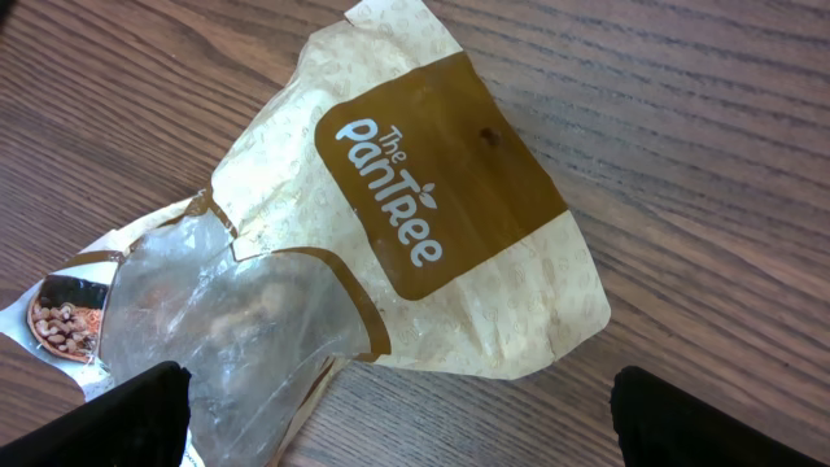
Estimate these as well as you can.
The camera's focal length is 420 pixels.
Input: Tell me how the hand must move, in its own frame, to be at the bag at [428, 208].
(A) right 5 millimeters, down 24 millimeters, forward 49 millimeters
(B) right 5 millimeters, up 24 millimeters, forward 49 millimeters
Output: (B)
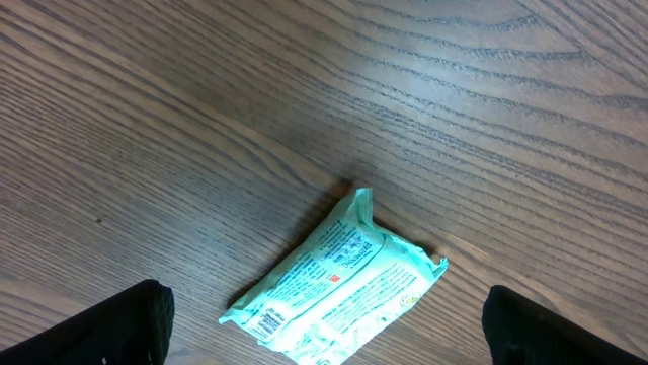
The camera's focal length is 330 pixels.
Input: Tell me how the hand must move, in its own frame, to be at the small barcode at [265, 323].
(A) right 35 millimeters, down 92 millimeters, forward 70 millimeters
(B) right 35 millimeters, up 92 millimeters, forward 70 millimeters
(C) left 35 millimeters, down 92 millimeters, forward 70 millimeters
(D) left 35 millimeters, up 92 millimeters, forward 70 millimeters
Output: (C)
